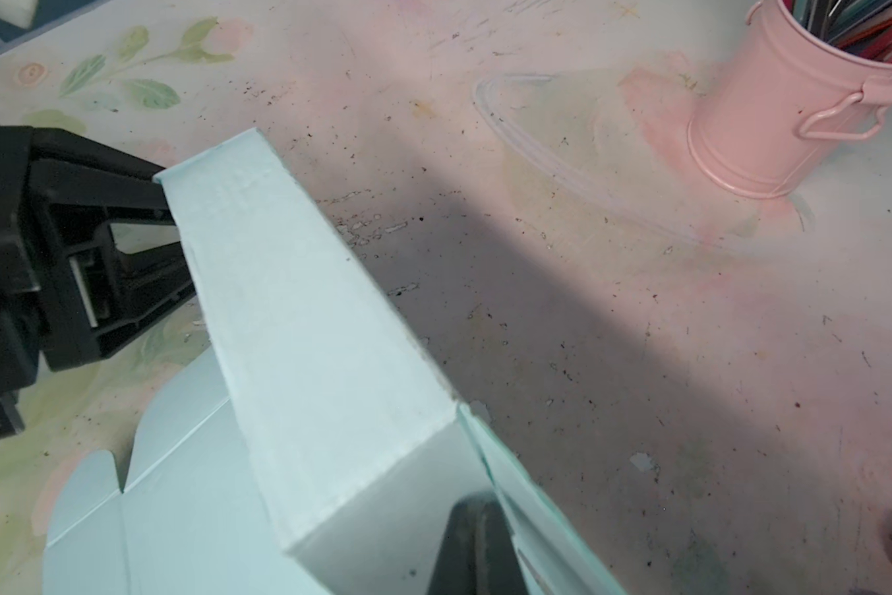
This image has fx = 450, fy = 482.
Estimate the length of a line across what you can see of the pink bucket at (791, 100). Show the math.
Real span: about 11.2 cm
Edge pixels: (749, 196), (830, 46)
Span in the image = sqrt((830 - 749)^2 + (196 - 46)^2) = 170 px
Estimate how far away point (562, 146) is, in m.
0.358
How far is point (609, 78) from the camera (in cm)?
39.0
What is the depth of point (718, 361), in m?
0.290
